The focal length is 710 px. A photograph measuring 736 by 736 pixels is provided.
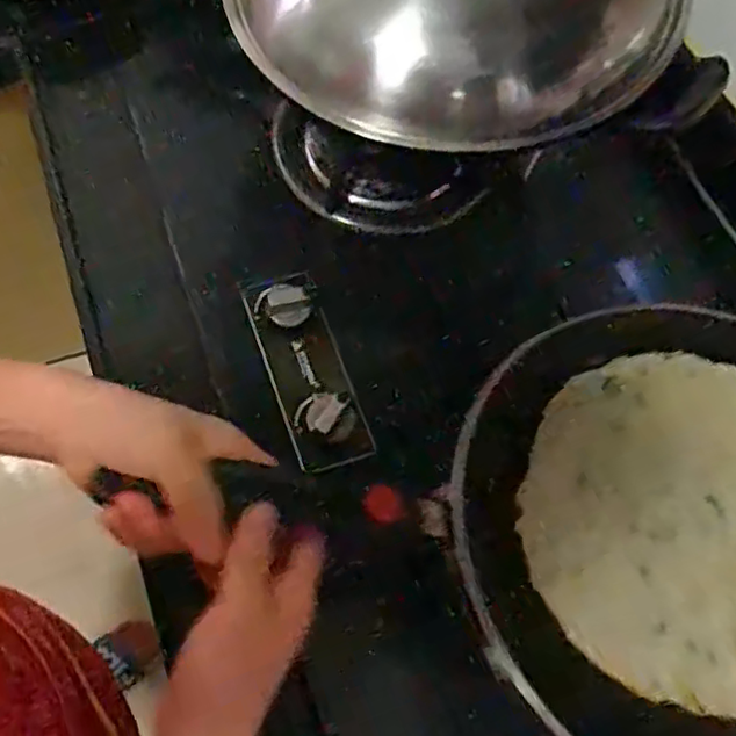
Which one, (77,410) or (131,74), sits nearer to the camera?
(77,410)

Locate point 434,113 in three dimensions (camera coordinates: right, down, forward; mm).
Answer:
(47, -192, 542)

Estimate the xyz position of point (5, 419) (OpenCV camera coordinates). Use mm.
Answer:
(-178, 26, 325)

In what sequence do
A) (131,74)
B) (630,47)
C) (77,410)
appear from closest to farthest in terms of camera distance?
(77,410)
(630,47)
(131,74)

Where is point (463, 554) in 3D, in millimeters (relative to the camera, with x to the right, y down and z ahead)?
(48, 99, 391)

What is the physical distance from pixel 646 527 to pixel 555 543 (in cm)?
5.8

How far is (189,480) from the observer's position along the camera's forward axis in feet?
1.09

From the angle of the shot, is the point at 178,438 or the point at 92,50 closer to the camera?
the point at 178,438

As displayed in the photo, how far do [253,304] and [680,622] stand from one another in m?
0.37

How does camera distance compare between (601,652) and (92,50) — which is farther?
(92,50)

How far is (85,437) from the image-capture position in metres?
0.33

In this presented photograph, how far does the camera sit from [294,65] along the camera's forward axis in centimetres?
55.5

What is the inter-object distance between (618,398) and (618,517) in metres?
0.08

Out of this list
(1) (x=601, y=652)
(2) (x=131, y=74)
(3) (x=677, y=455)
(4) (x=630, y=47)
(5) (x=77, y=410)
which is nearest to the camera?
(5) (x=77, y=410)

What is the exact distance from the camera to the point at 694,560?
1.497ft

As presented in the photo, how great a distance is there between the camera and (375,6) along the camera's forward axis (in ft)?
1.78

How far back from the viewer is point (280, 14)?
1.841ft

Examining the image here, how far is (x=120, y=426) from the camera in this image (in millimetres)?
332

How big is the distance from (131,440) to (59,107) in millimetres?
572

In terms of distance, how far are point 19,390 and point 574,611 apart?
333mm

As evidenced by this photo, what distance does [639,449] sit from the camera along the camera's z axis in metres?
0.49

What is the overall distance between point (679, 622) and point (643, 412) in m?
0.13

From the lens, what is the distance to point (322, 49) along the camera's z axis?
0.55 meters
